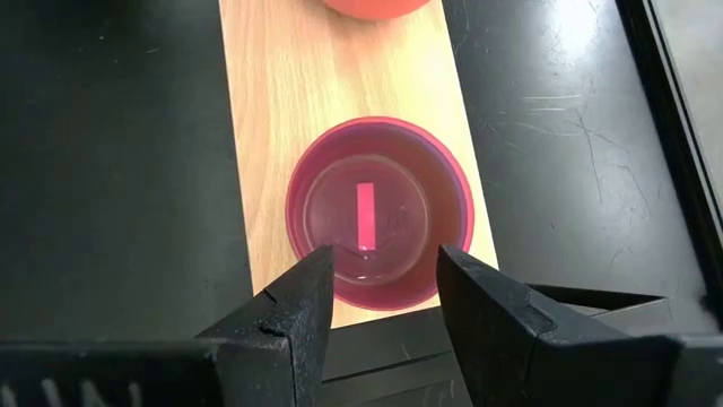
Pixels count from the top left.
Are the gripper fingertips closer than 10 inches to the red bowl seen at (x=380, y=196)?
Yes
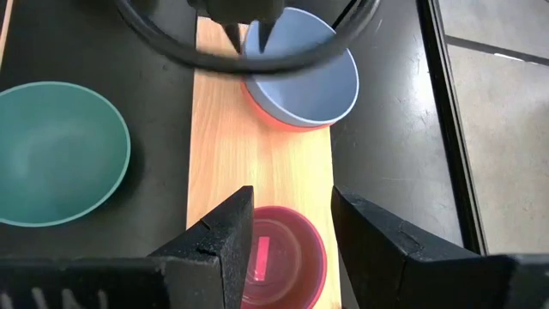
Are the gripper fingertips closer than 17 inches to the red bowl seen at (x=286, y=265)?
Yes
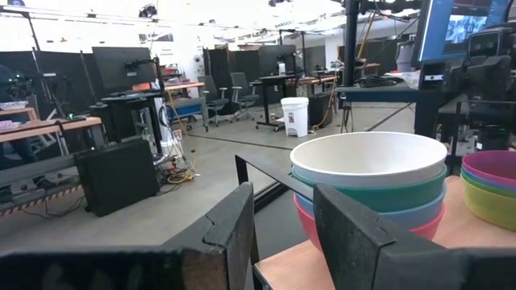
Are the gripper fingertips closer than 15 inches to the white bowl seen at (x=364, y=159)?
Yes
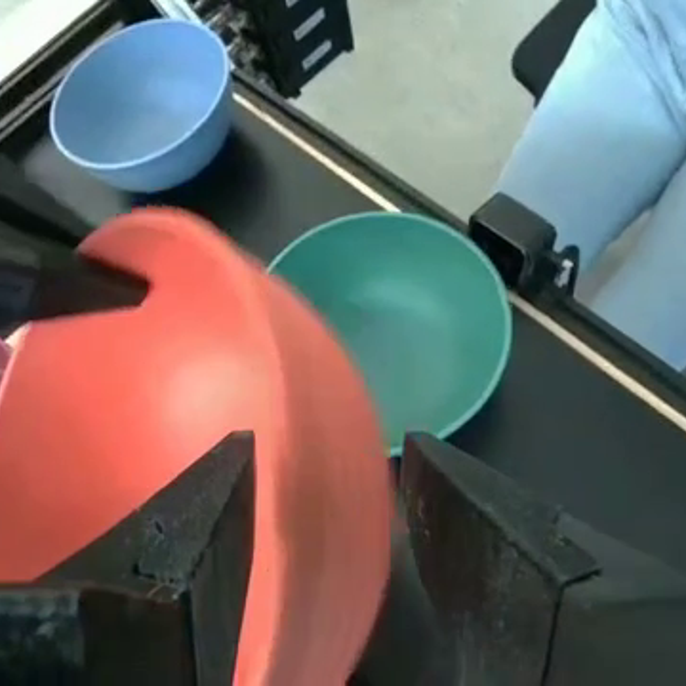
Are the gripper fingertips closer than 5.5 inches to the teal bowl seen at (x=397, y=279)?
No
